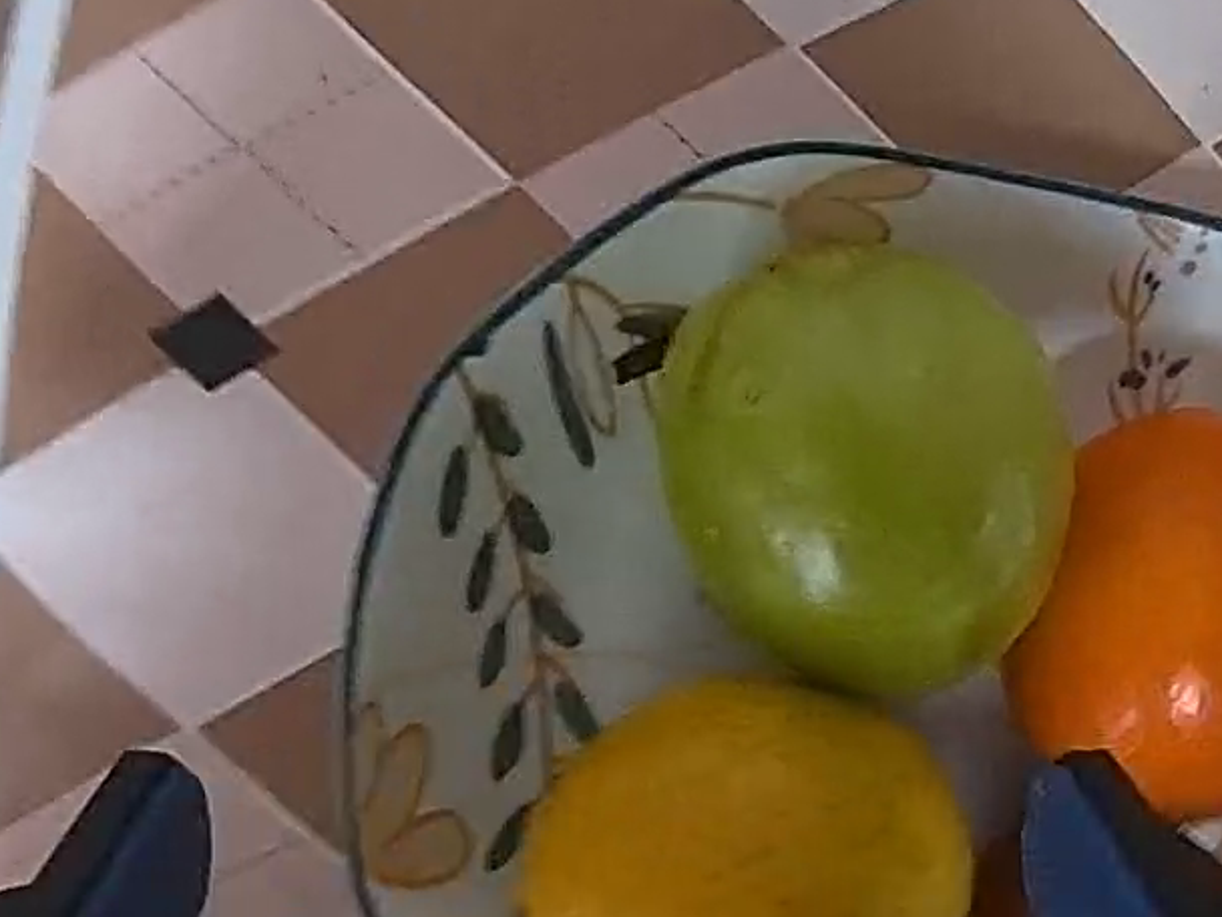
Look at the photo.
To make the large orange located at (1198, 636) bump the green apple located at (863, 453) by a sideways shove, should the shove go rightward or leftward, as the camera sees it?
1) leftward
2) rightward
Answer: 1)
If a cloth were dragged sideways across the view toward the left, which would be the final one it met, the yellow lemon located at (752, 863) or the large orange located at (1198, 636)?
1) the yellow lemon
2) the large orange
Answer: 1)
After a quarter turn to the right, which edge would the green apple be closer to, the top or bottom?
1) bottom
2) top
Answer: 1)
